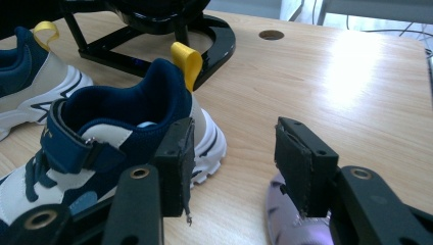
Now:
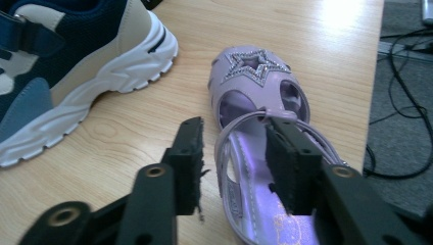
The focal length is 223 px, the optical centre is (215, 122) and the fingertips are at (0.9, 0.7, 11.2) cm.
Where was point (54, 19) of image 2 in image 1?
[121, 138]
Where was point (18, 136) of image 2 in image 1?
out of view
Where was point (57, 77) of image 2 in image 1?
[107, 189]
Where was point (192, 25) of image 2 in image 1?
[236, 115]
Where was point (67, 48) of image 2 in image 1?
[126, 162]
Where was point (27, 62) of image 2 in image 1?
[83, 177]
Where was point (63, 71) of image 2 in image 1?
[114, 184]
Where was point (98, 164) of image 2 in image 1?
out of view
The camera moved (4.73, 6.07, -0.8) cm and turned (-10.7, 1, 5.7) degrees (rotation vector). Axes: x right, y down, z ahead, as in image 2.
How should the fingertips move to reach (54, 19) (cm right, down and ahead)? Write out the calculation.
Same point in image 1: (121, 138)
Lens distortion: small
Corrected for the turn = (121, 138) rotated by (10.7, -1, -5.7) degrees = (116, 106)
Parallax in y = 106 - 19 = 87 px
Pixels from centre = 106 - 122 = -16 px
Depth = (focal length * move down - pixels from centre * move ahead) / parallax = (223 * 6.07 - (-16) * (-0.8)) / 87 = (1353.61 - 12.8) / 87 = 1340.81 / 87 = 15.4 cm
Right of the camera ≈ -11.3 cm
Down from the camera ≈ -7.2 cm
Offset = (right, down, depth) - fingertips = (-11.3, -7.2, 15.4) - (0.9, 0.7, 11.2) = (-12.2, -7.9, 4.2) cm
Would closing now pinch that exact spot? no
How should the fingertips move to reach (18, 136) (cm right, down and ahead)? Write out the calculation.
Same point in image 1: out of view, so can't triangulate
Depth by eye ≈ 17.5 cm
Right of the camera = (x - centre x) * depth / focal length = (18 - 215) * 17.5 / 223 = -15.5 cm
Down from the camera = (y - centre y) * depth / focal length = (136 - 122) * 17.5 / 223 = 1.1 cm
Offset = (right, down, depth) - fingertips = (-15.5, 1.1, 17.5) - (0.9, 0.7, 11.2) = (-16.4, 0.4, 6.3) cm
Would closing now pinch that exact spot? no
